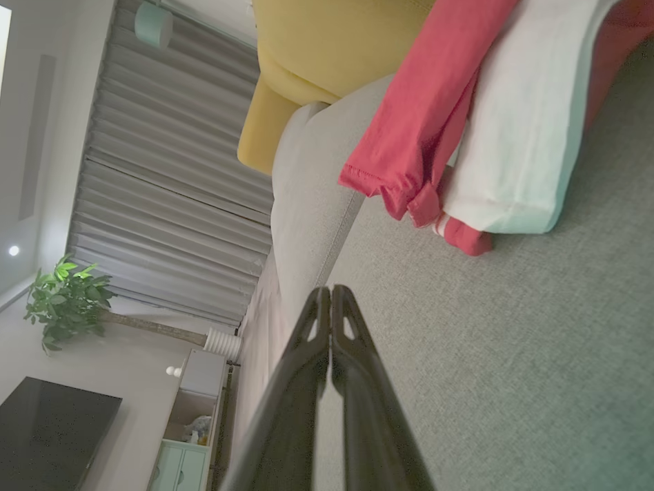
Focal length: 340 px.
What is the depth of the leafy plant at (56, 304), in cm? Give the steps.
Actual size ≈ 71.1 cm
Edge pixels: (25, 315), (105, 288)
Size in pixels = √((105 − 25)² + (315 − 288)²) = 84 px
Depth = focal length × actual size / size in pixels = 340 × 71.1 / 84 = 287.8 cm
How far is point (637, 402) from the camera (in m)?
0.105
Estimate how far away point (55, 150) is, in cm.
320.2
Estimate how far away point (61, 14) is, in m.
2.658
